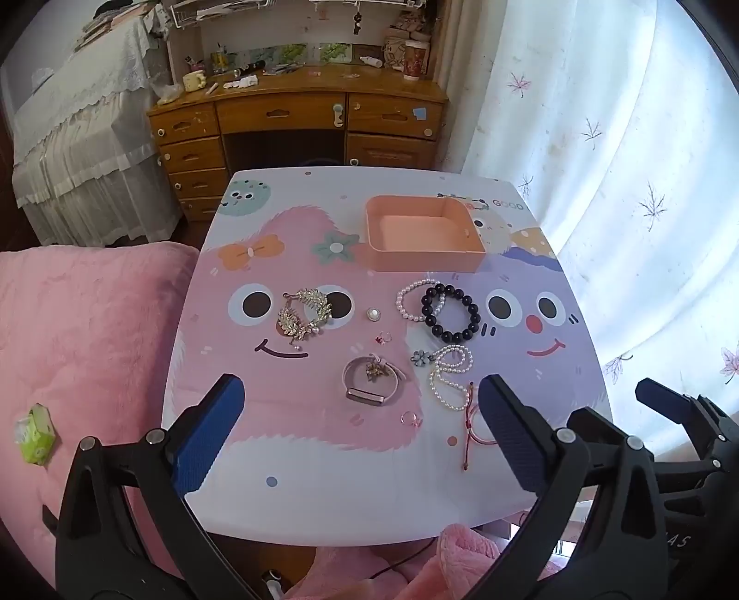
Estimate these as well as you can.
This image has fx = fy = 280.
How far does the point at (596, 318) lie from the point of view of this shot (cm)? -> Approx. 37.4 cm
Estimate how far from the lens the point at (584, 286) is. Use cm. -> Approx. 40.4 cm
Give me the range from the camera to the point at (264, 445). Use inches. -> Approx. 11.0 in
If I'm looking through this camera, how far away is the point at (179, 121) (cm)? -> Approx. 81.1 cm
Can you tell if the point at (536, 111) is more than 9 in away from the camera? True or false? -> True
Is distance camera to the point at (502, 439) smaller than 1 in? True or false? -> False
